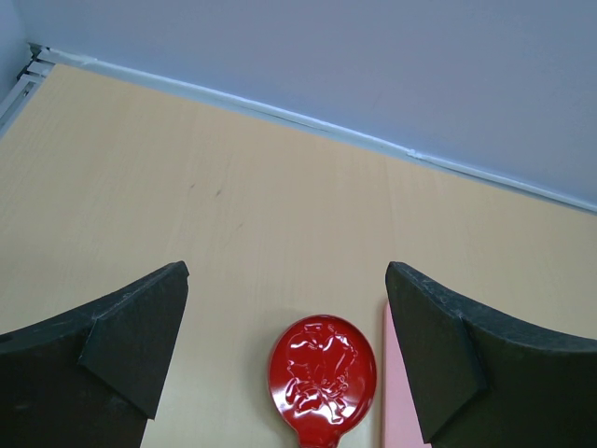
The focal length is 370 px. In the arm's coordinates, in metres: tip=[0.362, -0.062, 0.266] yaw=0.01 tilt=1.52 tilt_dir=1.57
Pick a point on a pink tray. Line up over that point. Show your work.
Pink tray: pixel (401, 424)
Where the gripper would land: (213, 395)
Offset right in the picture ≈ 0.197 m
Offset up in the picture ≈ -0.017 m
Picture right, in the arm's axes = (cos(yaw), sin(yaw)) = (cos(0.01), sin(0.01)) = (1.000, 0.010)
Picture up, in the arm's axes = (-sin(yaw), cos(yaw)) = (-0.010, 1.000)
Move = offset right * picture right + offset up * picture up = 0.197 * (1.000, 0.010) + (-0.017) * (-0.010, 1.000) = (0.197, -0.015) m
Target = tip + move = (0.362, -0.062) + (0.197, -0.015) = (0.559, -0.077) m
Distance to move = sqrt(0.197^2 + (-0.015)^2) = 0.198 m
Already lined up (within 0.02 m)? 0.198 >= 0.02, so no
